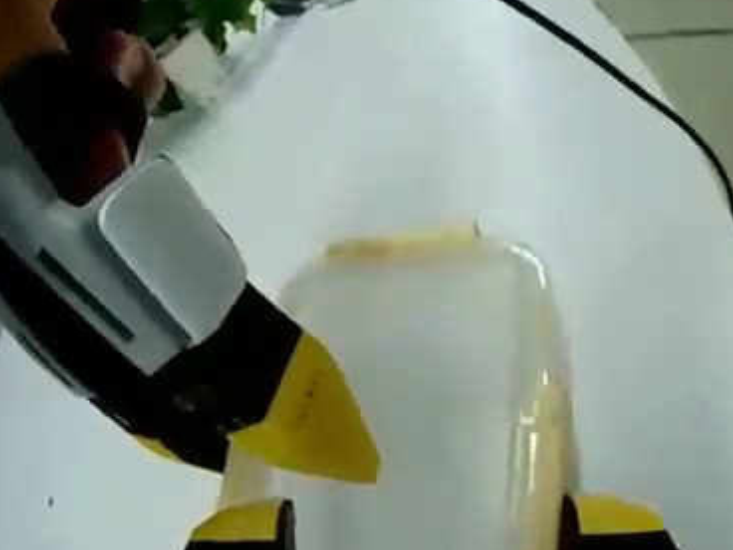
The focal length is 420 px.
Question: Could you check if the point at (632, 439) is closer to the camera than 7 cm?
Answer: No

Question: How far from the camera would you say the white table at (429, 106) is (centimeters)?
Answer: 32

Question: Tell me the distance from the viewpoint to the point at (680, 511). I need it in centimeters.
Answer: 12

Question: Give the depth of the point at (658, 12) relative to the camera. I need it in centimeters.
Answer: 141

